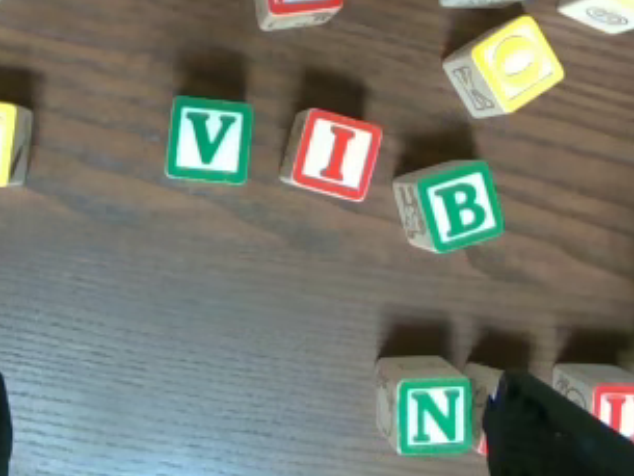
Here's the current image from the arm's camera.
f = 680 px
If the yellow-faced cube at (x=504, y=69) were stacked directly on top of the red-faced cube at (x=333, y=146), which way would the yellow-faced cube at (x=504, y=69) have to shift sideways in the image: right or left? left
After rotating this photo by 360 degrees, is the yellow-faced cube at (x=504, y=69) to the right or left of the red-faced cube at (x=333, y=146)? right
